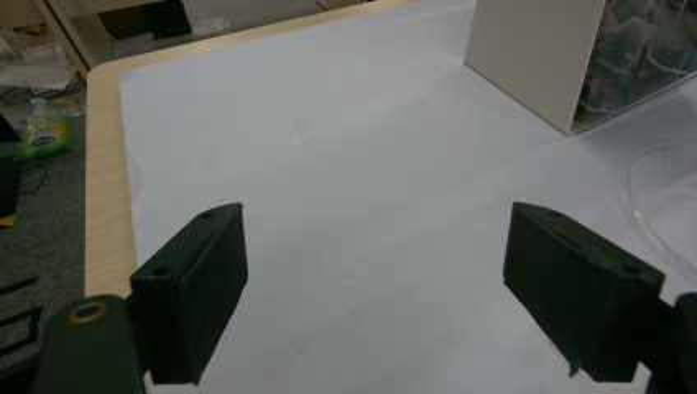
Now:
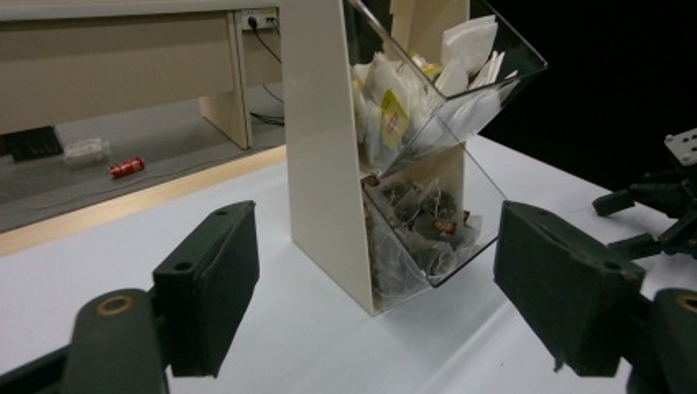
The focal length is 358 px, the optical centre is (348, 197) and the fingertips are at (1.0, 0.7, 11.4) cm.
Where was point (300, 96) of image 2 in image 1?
out of view
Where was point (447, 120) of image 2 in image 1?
out of view
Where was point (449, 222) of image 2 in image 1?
out of view
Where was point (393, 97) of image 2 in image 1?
out of view
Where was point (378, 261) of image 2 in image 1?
[601, 60]
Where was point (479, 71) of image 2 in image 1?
out of view
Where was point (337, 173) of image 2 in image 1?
out of view
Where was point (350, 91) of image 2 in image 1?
out of view
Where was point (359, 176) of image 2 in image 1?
out of view
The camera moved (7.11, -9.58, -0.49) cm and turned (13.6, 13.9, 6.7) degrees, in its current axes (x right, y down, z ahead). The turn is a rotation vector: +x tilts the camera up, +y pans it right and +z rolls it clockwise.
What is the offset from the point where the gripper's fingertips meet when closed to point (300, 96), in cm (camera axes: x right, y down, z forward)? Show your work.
Match in image 1: out of view, so can't triangulate
Estimated depth ≈ 27.1 cm
Right of the camera = (x - centre x) × depth / focal length = (300 - 348) × 27.1 / 358 = -3.6 cm
Down from the camera = (y - centre y) × depth / focal length = (96 - 197) × 27.1 / 358 = -7.6 cm
From the fingertips = (right, down, depth) - fingertips = (-3.6, -7.6, 27.1) - (1.0, 0.7, 11.4) = (-4.6, -8.3, 15.7) cm
Is that point where the fingertips would close? no
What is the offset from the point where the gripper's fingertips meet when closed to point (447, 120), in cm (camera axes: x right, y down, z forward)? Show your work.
Match in image 1: out of view, so can't triangulate
Estimated depth ≈ 22.4 cm
Right of the camera = (x - centre x) × depth / focal length = (447 - 348) × 22.4 / 358 = 6.2 cm
Down from the camera = (y - centre y) × depth / focal length = (120 - 197) × 22.4 / 358 = -4.8 cm
From the fingertips = (right, down, depth) - fingertips = (6.2, -4.8, 22.4) - (1.0, 0.7, 11.4) = (5.2, -5.5, 11.0) cm
Is that point where the fingertips would close? no
